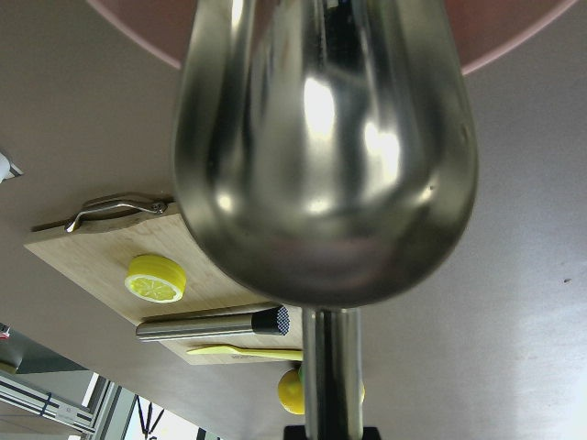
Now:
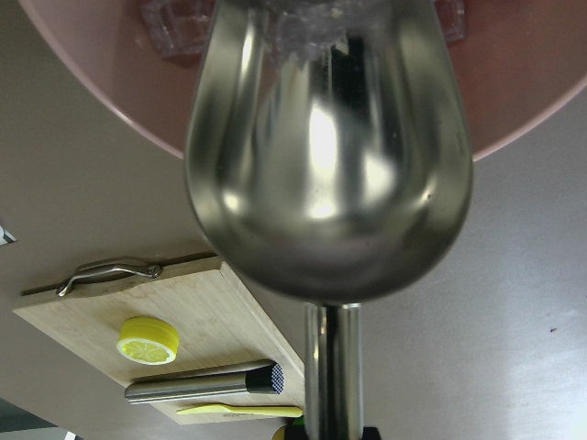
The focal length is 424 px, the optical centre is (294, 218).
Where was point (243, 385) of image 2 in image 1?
[249, 326]
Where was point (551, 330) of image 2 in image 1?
[565, 280]
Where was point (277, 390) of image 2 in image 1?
[282, 332]
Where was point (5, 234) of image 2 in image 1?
[12, 167]
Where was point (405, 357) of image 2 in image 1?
[413, 304]
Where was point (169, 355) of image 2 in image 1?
[176, 293]
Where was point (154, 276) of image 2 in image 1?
[159, 212]
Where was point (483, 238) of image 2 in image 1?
[498, 179]
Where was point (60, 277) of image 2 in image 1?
[68, 212]
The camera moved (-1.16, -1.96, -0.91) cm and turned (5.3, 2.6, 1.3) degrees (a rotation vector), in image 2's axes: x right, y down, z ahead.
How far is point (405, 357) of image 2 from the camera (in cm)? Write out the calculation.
Match in image 1: (413, 304)
Lens distortion: small
Corrected for the turn = (413, 304) rotated by (-5.3, -2.6, -1.3) degrees = (397, 342)
Disparity in y = 342 - 357 = -15 px
Pixels from centre = 342 - 218 = 124 px
Depth = (focal length × move down - pixels from centre × move ahead) / disparity = (424 × (-1.96) - 124 × (-0.91)) / (-15) = (-831.04 - (-112.84)) / (-15) = -718.2 / (-15) = 47.9 cm
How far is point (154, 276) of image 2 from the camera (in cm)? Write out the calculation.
Match in image 1: (159, 212)
Lens distortion: small
Corrected for the turn = (159, 212) rotated by (-5.3, -2.6, -1.3) degrees = (137, 255)
Disparity in y = 255 - 276 = -21 px
Pixels from centre = 255 - 218 = 37 px
Depth = (focal length × move down - pixels from centre × move ahead) / disparity = (424 × (-1.96) - 37 × (-0.91)) / (-21) = (-831.04 - (-33.67)) / (-21) = -797.37 / (-21) = 38.0 cm
